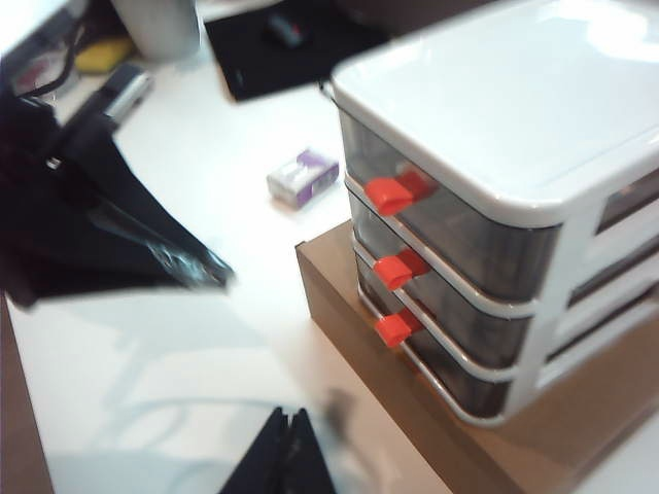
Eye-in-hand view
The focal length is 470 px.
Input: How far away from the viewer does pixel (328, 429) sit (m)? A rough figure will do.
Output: 0.36 m.
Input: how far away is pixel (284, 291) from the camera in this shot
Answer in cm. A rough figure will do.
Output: 47 cm.
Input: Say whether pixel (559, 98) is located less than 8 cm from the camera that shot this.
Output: No.
